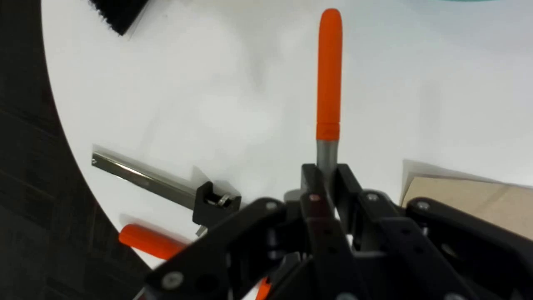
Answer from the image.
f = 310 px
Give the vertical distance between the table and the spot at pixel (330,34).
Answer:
10.0 centimeters
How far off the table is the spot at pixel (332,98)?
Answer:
10.5 centimeters
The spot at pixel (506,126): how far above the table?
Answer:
0.0 centimeters
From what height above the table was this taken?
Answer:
25.7 centimeters
